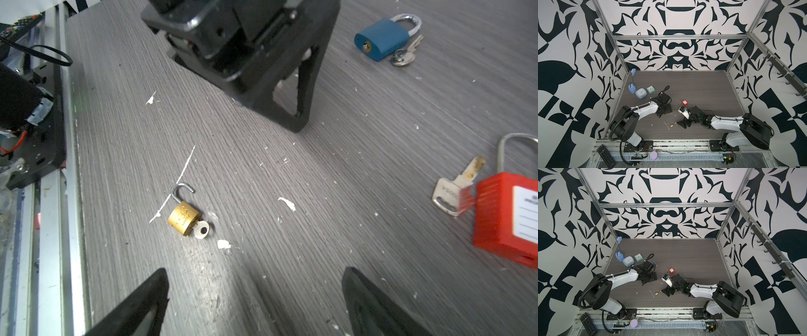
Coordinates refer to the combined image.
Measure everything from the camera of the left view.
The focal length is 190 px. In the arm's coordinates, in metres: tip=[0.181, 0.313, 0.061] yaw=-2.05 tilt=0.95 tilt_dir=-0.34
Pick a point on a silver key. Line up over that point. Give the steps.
Silver key: pixel (202, 229)
Where the gripper would land: (268, 276)
Error right in the image ≈ -0.054 m
Error up in the image ≈ 0.032 m
Image right, in the arm's axes = (cos(yaw), sin(yaw)) = (cos(-2.05), sin(-2.05)) = (-0.461, -0.887)
Image up, in the arm's axes = (-sin(yaw), cos(yaw)) = (0.887, -0.461)
Move = error right · image right + error up · image up = -0.054 · (-0.461, -0.887) + 0.032 · (0.887, -0.461) = (0.053, 0.033) m
New position = tip + move = (0.181, 0.313) + (0.053, 0.033) = (0.234, 0.346) m
Distance to move = √(0.053² + 0.033²) = 0.062 m
Lined up before moving (within 0.02 m)? 0.062 ≥ 0.02, so no
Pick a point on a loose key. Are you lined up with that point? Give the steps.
Loose key: pixel (455, 189)
Where the gripper would land: (268, 276)
Error right in the image ≈ 0.140 m
Error up in the image ≈ 0.052 m
Image right, in the arm's axes = (cos(yaw), sin(yaw)) = (cos(-2.05), sin(-2.05)) = (-0.461, -0.887)
Image up, in the arm's axes = (-sin(yaw), cos(yaw)) = (0.887, -0.461)
Move = error right · image right + error up · image up = 0.140 · (-0.461, -0.887) + 0.052 · (0.887, -0.461) = (-0.018, -0.148) m
New position = tip + move = (0.181, 0.313) + (-0.018, -0.148) = (0.163, 0.165) m
Distance to move = √((-0.018)² + (-0.148)²) = 0.149 m
Lined up (within 0.02 m)? 0.149 ≥ 0.02, so no
